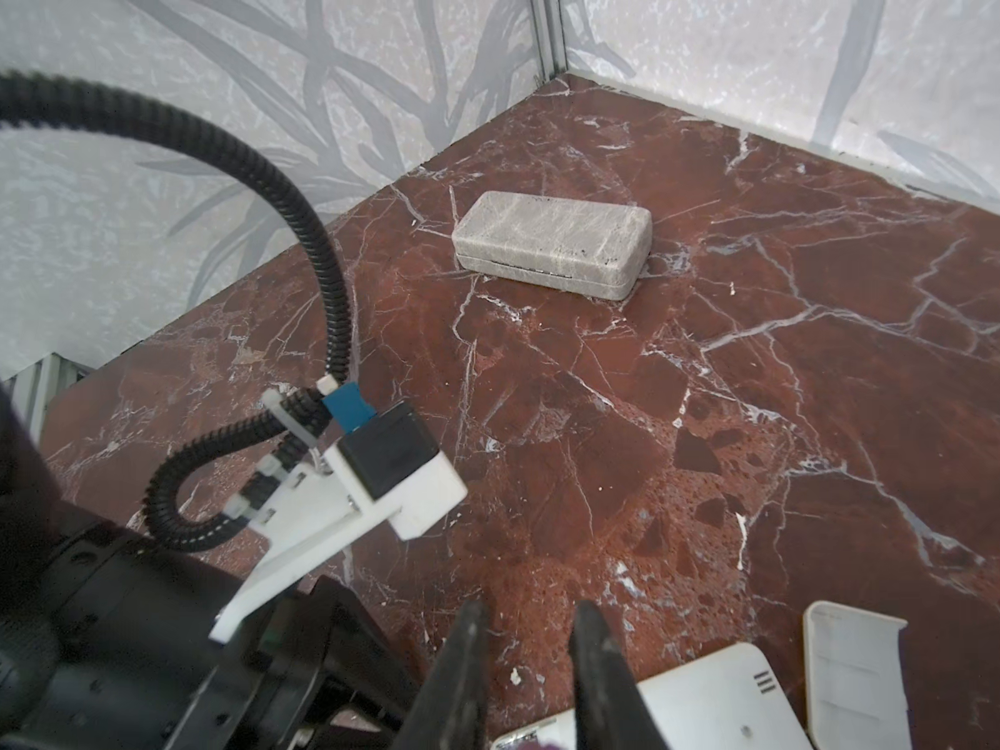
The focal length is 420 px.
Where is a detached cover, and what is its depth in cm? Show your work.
Position in the image: (855, 675)
Edge pixels: (804, 678), (902, 673)
Span in pixels = sqrt((902 - 804)^2 + (678 - 673)^2) = 98 px
Real span: about 4.0 cm
Distance from the camera = focal length * real span / span in pixels = 420 * 4.0 / 98 = 17.1 cm
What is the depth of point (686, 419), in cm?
26.2
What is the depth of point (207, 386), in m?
0.393
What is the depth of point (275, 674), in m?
0.125
